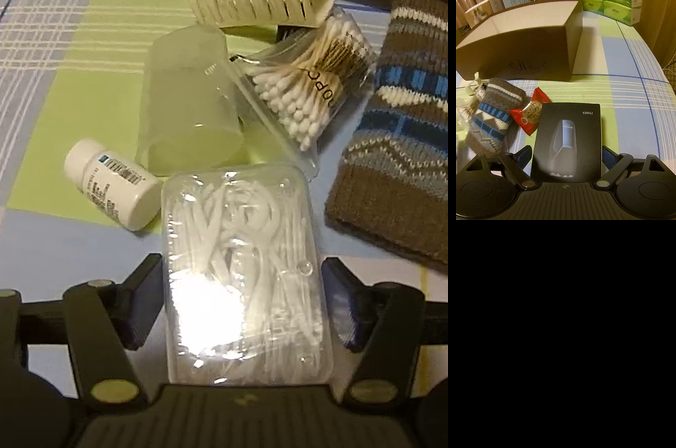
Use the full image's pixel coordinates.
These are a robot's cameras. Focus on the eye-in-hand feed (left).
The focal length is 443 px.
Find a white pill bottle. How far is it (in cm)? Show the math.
Pixel: (113, 185)
Edges: (97, 208), (129, 159)
Size in pixels = √((129 - 97)² + (208 - 159)²) = 59 px
Real size ≈ 2.7 cm
Distance from the camera = focal length · real size / size in pixels = 443 · 2.7 / 59 = 20.3 cm
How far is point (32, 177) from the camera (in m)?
0.223
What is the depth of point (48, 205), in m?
0.215
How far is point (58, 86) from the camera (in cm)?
25.4
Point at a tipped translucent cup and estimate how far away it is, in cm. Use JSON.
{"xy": [187, 108], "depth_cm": 20.8}
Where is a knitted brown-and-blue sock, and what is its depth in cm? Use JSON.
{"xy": [429, 143], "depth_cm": 19.3}
